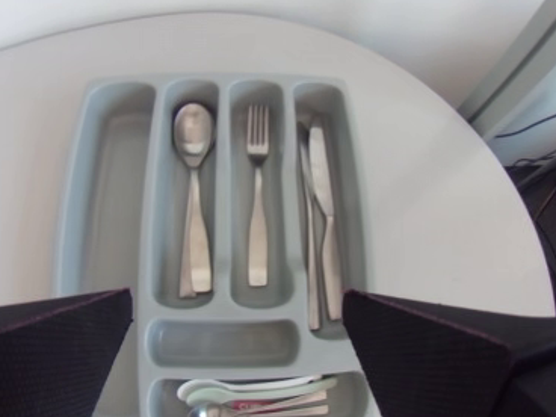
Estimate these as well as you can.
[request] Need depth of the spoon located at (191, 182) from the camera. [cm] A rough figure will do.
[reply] Approximately 32 centimeters
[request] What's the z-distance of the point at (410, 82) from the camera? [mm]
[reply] Approximately 453 millimeters
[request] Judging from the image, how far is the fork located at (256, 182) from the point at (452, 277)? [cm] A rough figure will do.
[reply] Approximately 25 centimeters
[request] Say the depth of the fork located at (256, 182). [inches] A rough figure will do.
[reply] Approximately 13 inches
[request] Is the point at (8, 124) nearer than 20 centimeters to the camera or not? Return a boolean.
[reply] False
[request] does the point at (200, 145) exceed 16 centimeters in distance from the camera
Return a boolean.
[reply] True
